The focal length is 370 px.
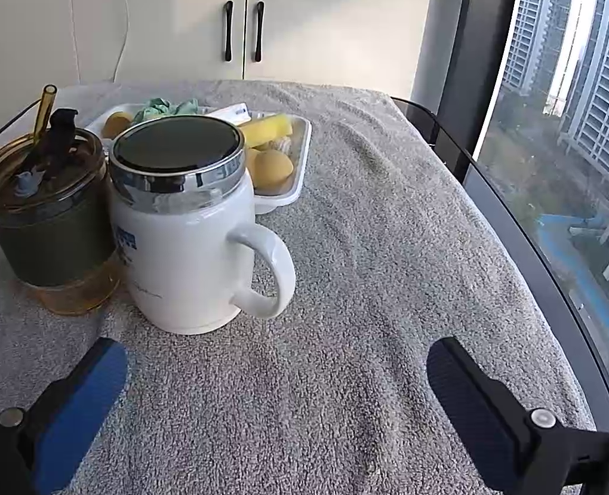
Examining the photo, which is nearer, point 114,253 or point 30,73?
point 114,253

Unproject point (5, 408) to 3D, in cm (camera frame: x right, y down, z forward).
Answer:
(-18.8, 10.6, 15.8)

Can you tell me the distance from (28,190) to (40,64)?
2.422 feet

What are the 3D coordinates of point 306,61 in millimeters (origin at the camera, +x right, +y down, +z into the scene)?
(10, -391, 700)

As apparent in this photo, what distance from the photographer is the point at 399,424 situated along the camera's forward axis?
0.652ft

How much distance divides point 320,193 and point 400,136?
8.56 inches

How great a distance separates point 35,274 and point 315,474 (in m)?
0.203

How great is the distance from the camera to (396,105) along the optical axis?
0.653 meters

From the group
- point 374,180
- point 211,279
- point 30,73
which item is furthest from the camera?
point 30,73

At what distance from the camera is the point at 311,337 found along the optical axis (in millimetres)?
242

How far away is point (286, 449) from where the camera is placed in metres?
0.182

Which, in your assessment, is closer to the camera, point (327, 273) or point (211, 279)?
point (211, 279)

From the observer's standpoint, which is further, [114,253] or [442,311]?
[442,311]

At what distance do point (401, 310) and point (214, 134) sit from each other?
182 millimetres

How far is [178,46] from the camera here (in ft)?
2.119

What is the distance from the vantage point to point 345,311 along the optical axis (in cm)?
26.1

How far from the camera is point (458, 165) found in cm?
49.7

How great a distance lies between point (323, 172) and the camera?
40.3cm

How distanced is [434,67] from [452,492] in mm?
808

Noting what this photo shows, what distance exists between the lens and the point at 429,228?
348mm

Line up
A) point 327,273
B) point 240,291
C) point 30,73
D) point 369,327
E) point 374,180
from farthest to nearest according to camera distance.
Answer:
point 30,73 → point 374,180 → point 327,273 → point 369,327 → point 240,291

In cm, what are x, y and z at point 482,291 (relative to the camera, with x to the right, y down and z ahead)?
(15.6, 3.9, 29.2)

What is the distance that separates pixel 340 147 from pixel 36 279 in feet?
1.235
